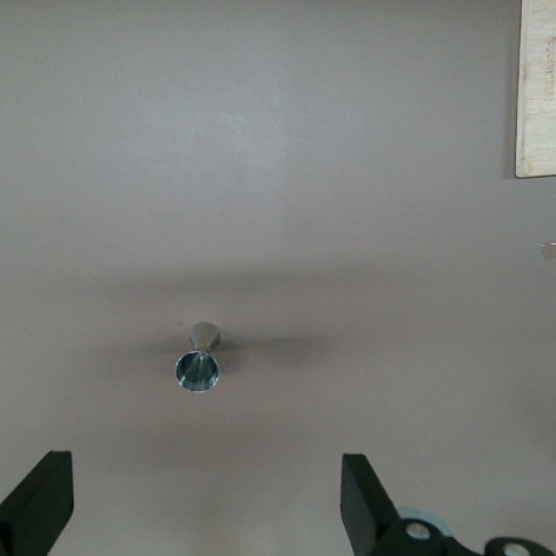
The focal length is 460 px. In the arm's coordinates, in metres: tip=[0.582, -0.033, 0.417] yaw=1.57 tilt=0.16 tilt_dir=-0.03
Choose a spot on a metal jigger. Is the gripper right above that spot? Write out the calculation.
Metal jigger: pixel (199, 371)
Where the gripper would land: (231, 256)
Offset right in the image ≈ -0.035 m
Offset up in the image ≈ -0.110 m
Image right, in the arm's axes = (cos(yaw), sin(yaw)) = (cos(1.57), sin(1.57)) = (0.001, 1.000)
Image up, in the arm's axes = (-sin(yaw), cos(yaw)) = (-1.000, 0.001)
Move = offset right × image right + offset up × image up = -0.035 × (0.001, 1.000) + (-0.110) × (-1.000, 0.001) = (0.110, -0.035) m
New position = tip + move = (0.582, -0.033) + (0.110, -0.035) = (0.692, -0.068) m
Length of the move = √(0.110² + (-0.035)²) = 0.115 m
Lined up (within 0.02 m)? 0.115 ≥ 0.02, so no
